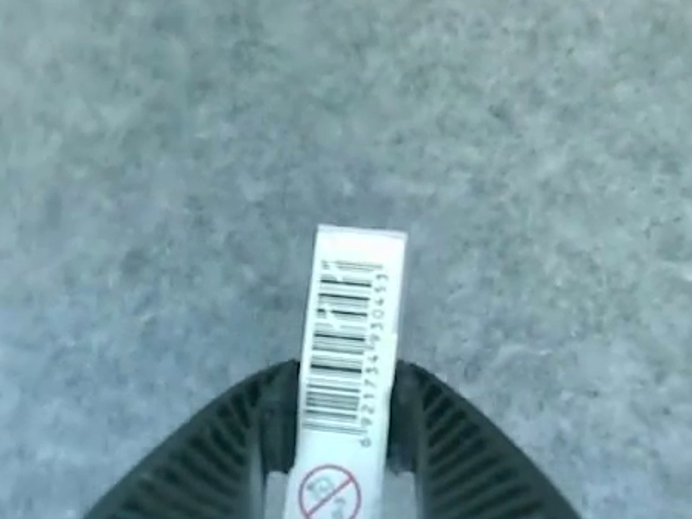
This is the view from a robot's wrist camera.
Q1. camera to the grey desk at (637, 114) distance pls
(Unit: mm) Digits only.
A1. 149

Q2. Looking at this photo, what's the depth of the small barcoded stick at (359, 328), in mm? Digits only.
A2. 127

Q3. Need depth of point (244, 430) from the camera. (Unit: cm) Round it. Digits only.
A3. 11

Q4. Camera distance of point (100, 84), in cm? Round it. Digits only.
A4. 18

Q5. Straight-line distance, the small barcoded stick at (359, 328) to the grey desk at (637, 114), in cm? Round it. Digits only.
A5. 8

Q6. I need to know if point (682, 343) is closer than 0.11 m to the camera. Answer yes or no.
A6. No.

